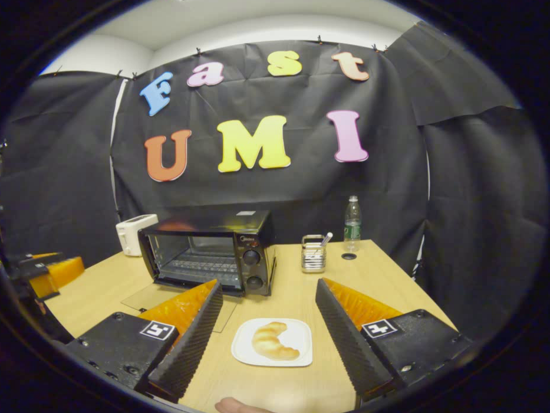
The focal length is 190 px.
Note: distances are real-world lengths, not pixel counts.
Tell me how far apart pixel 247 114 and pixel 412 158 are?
891mm

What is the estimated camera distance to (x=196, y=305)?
0.331ft

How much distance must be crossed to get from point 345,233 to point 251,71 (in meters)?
1.118

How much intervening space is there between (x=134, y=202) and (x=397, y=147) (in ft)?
5.081

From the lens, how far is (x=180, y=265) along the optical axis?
0.475 m

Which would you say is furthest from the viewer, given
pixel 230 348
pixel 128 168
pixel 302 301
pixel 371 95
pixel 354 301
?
pixel 128 168

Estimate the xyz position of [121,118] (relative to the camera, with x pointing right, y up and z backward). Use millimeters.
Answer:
(-1143, 760, -907)

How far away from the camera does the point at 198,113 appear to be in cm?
89.0

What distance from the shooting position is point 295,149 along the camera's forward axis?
2.855 ft

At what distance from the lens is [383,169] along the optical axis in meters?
0.780

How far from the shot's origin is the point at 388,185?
780 millimetres

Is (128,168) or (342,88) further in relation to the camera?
(128,168)

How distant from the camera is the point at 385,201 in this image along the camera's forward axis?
78.9 cm

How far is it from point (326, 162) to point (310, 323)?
2.416ft

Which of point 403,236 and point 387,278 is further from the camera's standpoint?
point 403,236

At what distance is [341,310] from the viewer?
3.71 inches

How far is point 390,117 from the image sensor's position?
74.3 cm

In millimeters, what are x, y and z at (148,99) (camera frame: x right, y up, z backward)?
(-875, 866, -898)

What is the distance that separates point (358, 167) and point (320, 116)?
1.139 ft

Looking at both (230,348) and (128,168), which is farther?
(128,168)

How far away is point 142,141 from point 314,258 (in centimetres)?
122.1

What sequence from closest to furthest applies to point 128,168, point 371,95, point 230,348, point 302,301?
point 230,348
point 302,301
point 371,95
point 128,168

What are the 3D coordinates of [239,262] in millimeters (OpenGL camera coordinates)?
(-77, -138, -388)
